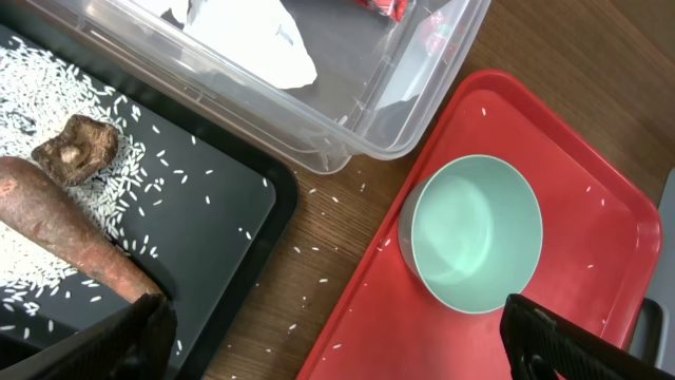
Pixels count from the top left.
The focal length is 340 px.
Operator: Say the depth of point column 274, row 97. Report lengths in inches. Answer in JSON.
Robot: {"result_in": 6.4}
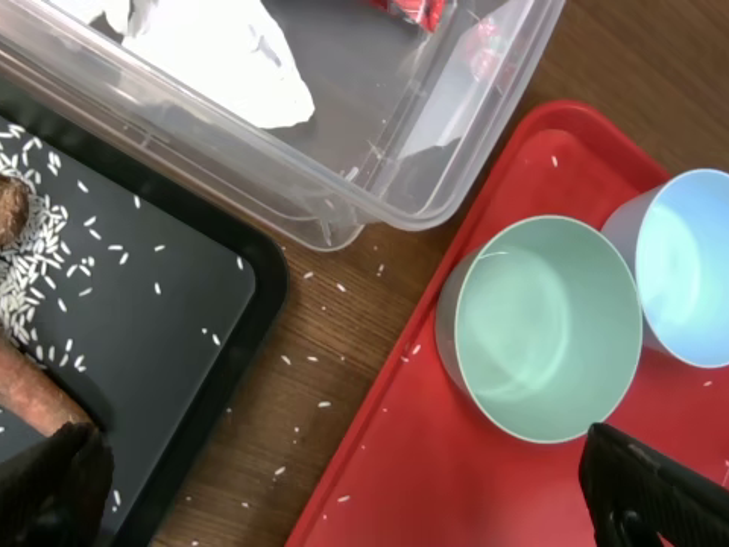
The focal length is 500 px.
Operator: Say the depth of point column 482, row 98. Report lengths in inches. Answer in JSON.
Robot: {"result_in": 7.8}
